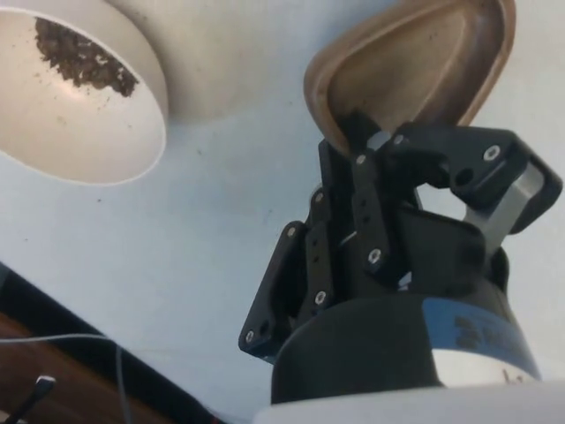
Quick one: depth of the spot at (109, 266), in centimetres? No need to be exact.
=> 52 centimetres
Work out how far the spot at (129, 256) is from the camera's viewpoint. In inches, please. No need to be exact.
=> 20 inches
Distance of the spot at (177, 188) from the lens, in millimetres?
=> 411 millimetres
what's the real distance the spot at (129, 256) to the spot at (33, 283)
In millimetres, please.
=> 146 millimetres
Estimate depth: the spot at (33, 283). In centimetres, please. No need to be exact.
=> 58 centimetres
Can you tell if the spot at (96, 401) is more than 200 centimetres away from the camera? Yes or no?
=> No
